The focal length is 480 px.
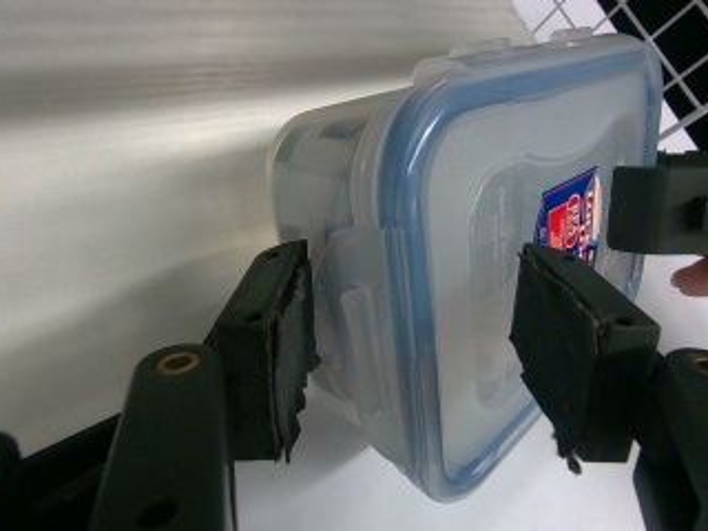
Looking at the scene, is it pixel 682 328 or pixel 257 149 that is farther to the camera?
pixel 682 328

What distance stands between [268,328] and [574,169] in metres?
0.094

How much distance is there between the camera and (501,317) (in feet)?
0.345

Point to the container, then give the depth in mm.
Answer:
(476,275), 95 mm

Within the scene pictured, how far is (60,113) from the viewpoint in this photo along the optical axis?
5.14 inches

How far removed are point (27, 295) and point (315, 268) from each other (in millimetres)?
67

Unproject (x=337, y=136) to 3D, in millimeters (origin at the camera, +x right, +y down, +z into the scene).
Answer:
(-3, -24, 91)

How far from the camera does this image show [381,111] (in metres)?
0.082

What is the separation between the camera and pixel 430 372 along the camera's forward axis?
0.088m

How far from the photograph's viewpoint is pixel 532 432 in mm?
182

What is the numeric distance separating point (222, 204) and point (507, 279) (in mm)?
85

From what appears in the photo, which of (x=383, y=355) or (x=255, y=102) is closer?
(x=383, y=355)

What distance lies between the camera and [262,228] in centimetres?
14.7

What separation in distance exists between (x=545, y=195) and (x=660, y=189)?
0.024 metres

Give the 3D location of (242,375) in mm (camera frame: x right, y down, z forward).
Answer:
(-17, 17, 73)

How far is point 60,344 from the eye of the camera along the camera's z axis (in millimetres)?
110

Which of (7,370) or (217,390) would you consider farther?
(7,370)

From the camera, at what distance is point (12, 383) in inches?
4.05
